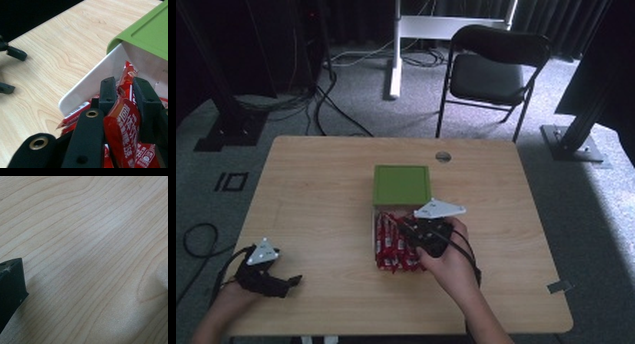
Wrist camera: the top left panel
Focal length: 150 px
I'm trying to tell which is farther from the camera, the spot at pixel <147, 113> or the spot at pixel <71, 35>.
Probably the spot at pixel <71, 35>.
What is the true 3D distance from the spot at pixel <71, 35> to the spot at pixel <152, 122>?
Just about 37.9 centimetres.
distance the spot at pixel <73, 85> and the spot at pixel <90, 100>
Around 13.3 centimetres, point to point.
Tell me the distance between the camera and the spot at pixel <73, 85>.
Somewhere near 31.2 centimetres.
Please tell me the depth of the spot at pixel <7, 87> as seen from the camera.
31.6 centimetres from the camera.
How much farther than the spot at pixel <152, 122> is the spot at pixel <3, 45> from the camera?
Around 28.9 centimetres deeper.
Distance of the spot at pixel <90, 100> from the lens?
Approximately 18.3 centimetres.
